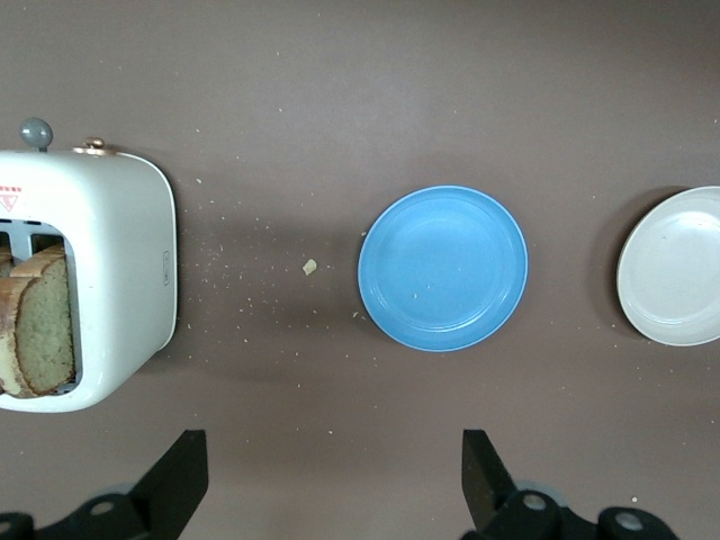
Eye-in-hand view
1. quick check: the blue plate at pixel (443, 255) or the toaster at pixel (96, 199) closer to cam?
toaster
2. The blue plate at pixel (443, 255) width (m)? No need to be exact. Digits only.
0.20
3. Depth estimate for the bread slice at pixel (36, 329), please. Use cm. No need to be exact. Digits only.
32
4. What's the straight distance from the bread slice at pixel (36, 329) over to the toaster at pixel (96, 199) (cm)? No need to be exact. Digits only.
11
